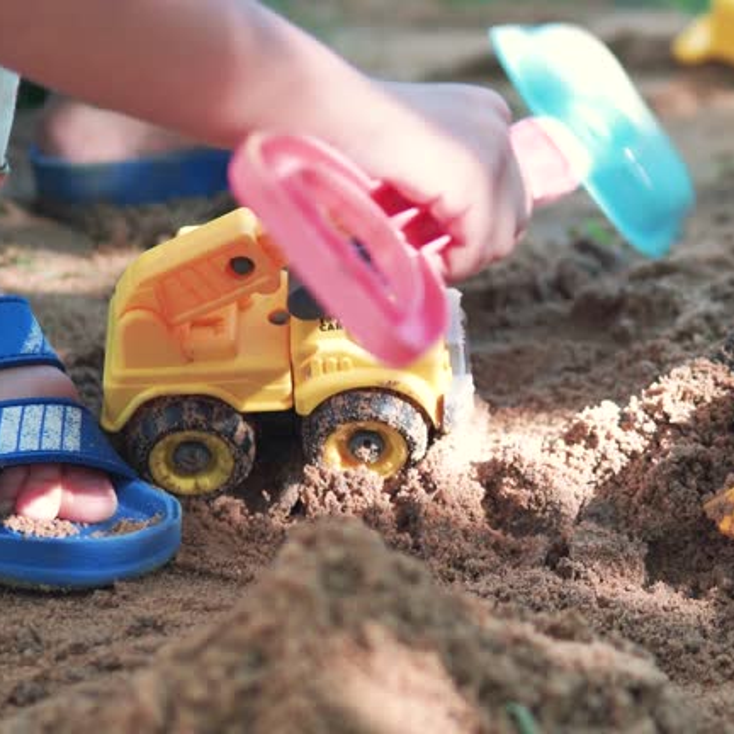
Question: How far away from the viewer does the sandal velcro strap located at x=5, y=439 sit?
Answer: 28 in

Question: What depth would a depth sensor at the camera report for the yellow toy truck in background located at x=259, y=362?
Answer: 29 in

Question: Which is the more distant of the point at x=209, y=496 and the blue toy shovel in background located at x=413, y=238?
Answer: the point at x=209, y=496

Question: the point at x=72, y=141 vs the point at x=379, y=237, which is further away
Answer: the point at x=72, y=141

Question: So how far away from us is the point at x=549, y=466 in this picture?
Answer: 30 in

